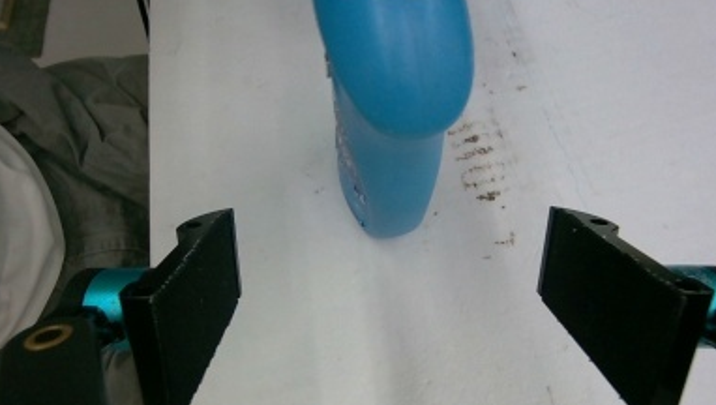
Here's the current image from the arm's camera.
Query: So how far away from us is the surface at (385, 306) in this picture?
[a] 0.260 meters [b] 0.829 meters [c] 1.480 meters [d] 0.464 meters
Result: [a]
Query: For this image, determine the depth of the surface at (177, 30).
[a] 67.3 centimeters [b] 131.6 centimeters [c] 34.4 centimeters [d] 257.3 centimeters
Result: [c]
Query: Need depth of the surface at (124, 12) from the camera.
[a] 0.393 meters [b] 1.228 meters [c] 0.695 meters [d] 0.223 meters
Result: [b]
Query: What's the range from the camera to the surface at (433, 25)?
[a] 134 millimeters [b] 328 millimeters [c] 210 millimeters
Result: [a]
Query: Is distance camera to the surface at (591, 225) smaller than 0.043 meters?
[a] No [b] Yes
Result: [a]
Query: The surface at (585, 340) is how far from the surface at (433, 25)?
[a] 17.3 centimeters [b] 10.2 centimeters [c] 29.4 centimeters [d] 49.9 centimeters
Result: [b]
